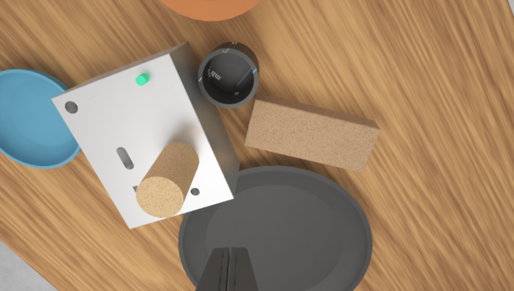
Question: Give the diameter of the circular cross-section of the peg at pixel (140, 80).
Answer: about 0.3 in

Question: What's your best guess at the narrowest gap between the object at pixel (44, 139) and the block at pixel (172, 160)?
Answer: about 0.4 in

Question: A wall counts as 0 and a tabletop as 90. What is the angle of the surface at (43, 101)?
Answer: about 90°

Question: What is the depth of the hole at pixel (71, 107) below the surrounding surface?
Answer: about 0.5 in

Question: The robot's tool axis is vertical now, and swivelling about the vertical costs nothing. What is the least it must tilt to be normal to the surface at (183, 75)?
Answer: about 90°

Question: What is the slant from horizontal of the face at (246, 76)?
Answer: about 0°

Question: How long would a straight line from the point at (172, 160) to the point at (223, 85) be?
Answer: about 3.8 in

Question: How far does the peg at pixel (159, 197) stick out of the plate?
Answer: about 2.1 in

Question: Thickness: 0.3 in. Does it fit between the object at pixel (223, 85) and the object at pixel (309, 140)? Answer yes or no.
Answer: no

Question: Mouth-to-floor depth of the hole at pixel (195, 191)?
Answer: about 0.4 in

